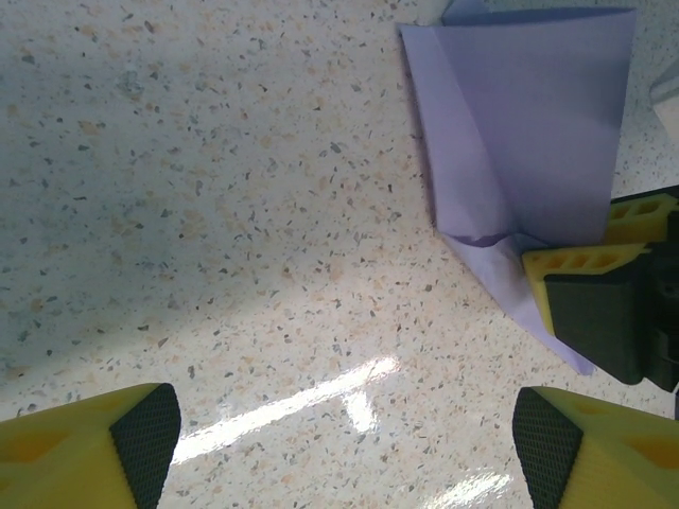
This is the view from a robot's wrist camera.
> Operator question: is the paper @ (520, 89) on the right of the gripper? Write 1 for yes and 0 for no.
1
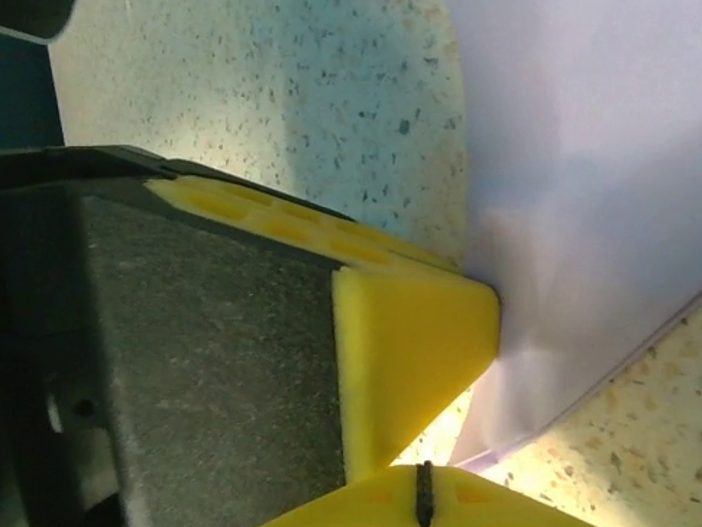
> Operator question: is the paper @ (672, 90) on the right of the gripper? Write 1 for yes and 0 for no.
1
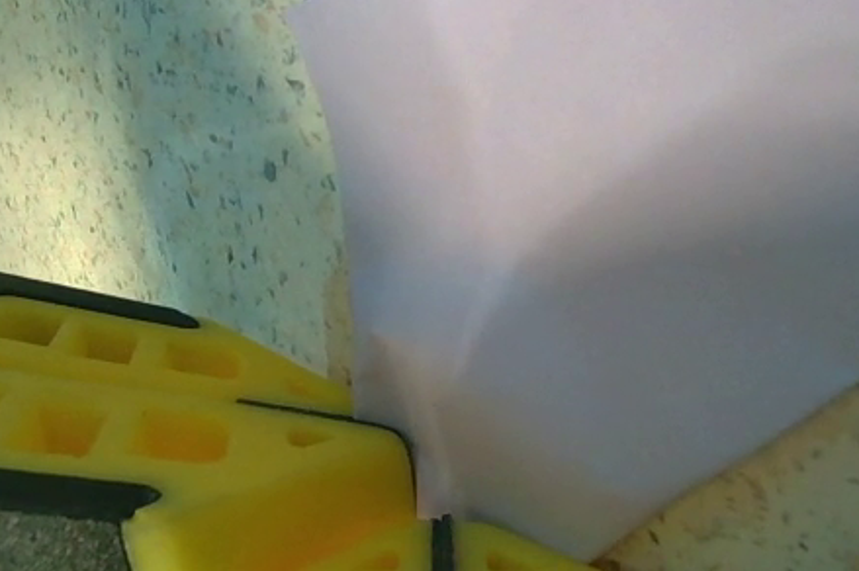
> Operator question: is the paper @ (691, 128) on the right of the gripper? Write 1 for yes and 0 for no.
1
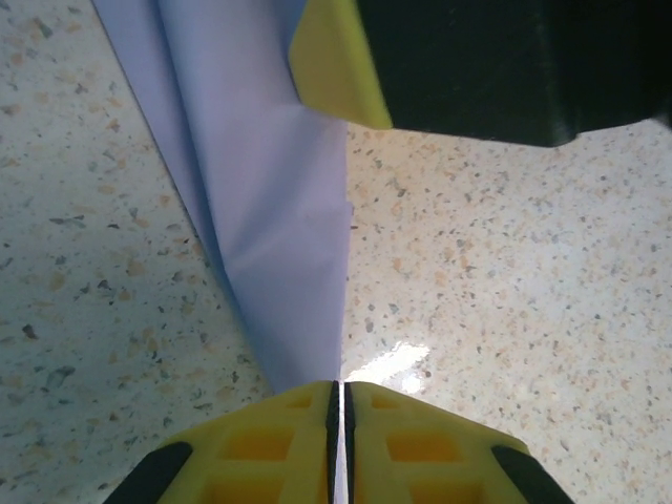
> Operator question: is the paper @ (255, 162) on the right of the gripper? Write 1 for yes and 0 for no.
0
